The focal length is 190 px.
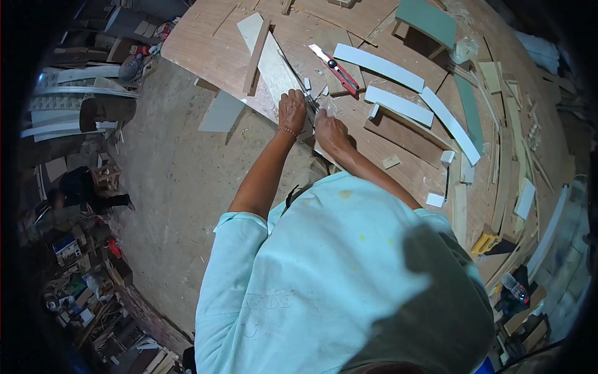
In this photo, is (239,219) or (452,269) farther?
(239,219)

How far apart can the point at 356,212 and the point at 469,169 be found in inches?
17.73

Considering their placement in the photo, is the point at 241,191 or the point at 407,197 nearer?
the point at 241,191

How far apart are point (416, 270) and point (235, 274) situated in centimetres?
20.8

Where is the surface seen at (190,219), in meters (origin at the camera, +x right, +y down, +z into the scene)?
(-1.081, 0.232, 1.492)

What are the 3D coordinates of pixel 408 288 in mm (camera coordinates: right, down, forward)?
(106, 102, 167)

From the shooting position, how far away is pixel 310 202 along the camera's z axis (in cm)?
32.0

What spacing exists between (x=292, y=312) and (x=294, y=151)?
1222mm

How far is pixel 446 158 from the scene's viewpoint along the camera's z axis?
410mm

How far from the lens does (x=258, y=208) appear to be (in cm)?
30.1

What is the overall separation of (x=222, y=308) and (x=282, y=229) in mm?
135

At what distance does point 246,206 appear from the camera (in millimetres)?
292

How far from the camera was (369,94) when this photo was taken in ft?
1.45

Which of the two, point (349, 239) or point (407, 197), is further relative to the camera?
point (407, 197)

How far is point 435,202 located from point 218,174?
1.42 m

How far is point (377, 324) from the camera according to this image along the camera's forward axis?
5.63 inches

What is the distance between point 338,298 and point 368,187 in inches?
7.90

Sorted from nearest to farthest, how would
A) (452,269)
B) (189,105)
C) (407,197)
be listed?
(452,269) → (407,197) → (189,105)

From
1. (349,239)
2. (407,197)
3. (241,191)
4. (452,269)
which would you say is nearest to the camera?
(452,269)

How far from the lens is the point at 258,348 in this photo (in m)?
0.13

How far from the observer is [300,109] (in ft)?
1.36

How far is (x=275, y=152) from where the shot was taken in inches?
13.86

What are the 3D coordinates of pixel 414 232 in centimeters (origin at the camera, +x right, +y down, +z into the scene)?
(13.8, 5.1, 22.1)
